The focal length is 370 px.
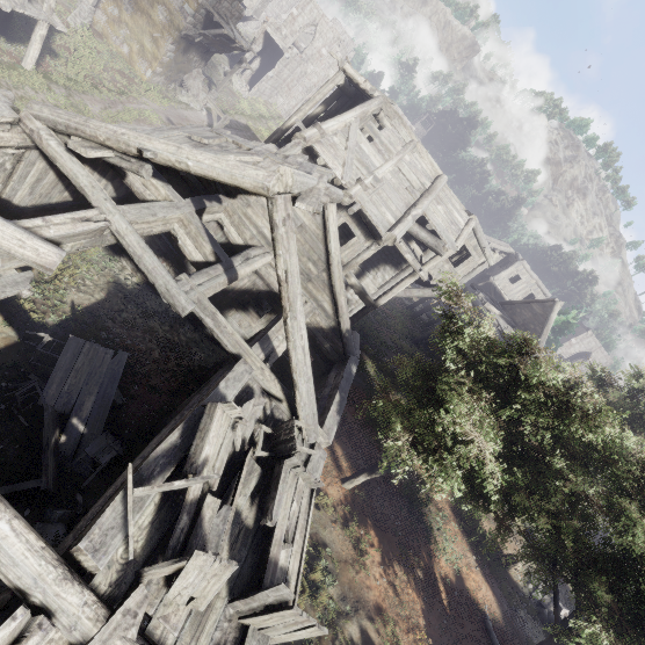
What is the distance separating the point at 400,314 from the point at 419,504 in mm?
18731

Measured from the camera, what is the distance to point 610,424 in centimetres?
852

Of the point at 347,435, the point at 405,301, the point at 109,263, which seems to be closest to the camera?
the point at 109,263

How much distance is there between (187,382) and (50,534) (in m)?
5.39

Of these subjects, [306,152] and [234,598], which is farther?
[306,152]

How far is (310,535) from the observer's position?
10420 millimetres

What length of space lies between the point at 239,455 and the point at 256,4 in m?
55.6

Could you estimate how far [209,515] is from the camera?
201 inches

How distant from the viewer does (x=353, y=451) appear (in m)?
14.5

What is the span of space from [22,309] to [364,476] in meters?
11.1

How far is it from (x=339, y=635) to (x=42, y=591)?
7.63 metres

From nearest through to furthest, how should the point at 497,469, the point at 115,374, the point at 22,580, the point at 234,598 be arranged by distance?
the point at 22,580 < the point at 234,598 < the point at 497,469 < the point at 115,374

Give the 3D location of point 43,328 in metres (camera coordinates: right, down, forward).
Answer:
(-7.48, 0.17, 9.58)

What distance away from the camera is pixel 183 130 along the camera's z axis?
875 centimetres

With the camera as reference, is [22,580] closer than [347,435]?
Yes

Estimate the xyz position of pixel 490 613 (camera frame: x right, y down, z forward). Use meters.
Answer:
(5.60, 9.74, 13.14)

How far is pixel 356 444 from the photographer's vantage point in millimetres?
15035

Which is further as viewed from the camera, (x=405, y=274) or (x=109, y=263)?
(x=405, y=274)

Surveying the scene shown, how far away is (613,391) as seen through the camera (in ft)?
51.8

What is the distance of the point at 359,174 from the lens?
45.7 ft

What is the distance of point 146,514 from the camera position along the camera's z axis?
4.76 meters

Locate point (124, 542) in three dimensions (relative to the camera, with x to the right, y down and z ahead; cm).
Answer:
(-236, 261, 440)

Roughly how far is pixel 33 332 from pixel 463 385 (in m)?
10.6
